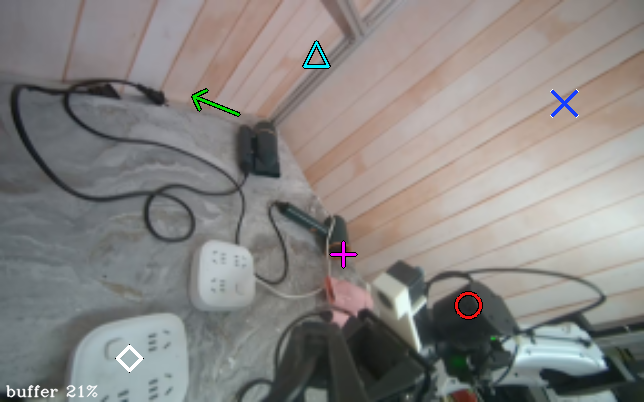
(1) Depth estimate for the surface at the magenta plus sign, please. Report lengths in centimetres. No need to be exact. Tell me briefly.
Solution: Roughly 67 centimeters from the viewpoint.
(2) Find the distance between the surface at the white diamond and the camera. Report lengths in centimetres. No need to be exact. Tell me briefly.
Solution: Close to 23 centimeters.
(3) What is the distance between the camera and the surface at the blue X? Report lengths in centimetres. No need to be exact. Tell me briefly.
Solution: Maybe 55 centimeters.
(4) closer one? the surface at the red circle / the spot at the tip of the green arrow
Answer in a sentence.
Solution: The surface at the red circle is closer to the camera.
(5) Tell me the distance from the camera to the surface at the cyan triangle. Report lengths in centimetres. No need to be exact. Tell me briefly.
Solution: About 67 centimeters.
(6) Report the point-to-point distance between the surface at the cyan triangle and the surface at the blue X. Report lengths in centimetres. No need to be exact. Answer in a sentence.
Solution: They're about 64 centimeters apart.
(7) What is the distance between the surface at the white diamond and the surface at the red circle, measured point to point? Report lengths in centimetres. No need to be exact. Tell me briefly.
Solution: Looks like 36 centimeters.
